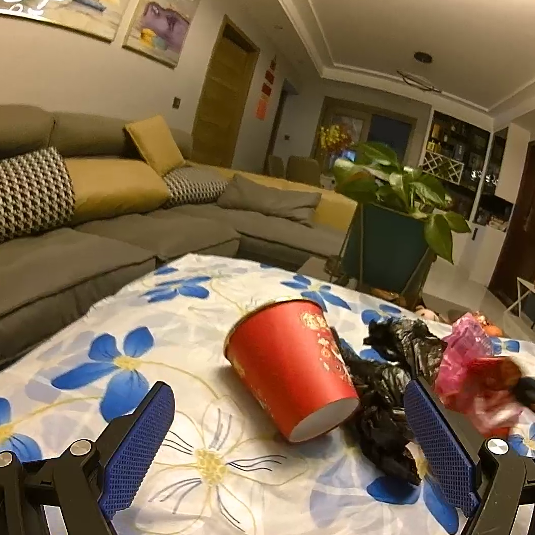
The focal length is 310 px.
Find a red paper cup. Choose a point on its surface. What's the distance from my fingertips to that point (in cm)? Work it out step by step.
Where the fingertips would meet: at (290, 383), depth ≈ 13.1 cm
Red paper cup: at (293, 370), depth ≈ 18.4 cm
Forward = object depth - fingertip depth = 18.4 - 13.1 = 5.3 cm
Right of the fingertips ≈ 0.2 cm
Down from the fingertips ≈ 0.6 cm
Total distance = sqrt(forward^2 + right^2 + down^2) = sqrt(5.3^2 + 0.2^2 + 0.6^2) = 5.3 cm
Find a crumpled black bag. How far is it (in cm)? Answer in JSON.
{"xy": [390, 390], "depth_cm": 19.9}
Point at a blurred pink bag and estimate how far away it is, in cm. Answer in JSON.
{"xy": [467, 344], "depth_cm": 27.2}
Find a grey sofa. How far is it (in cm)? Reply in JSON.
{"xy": [54, 263], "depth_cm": 61.9}
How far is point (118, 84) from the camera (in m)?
1.355
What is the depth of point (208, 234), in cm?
131.5
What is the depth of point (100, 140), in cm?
122.7
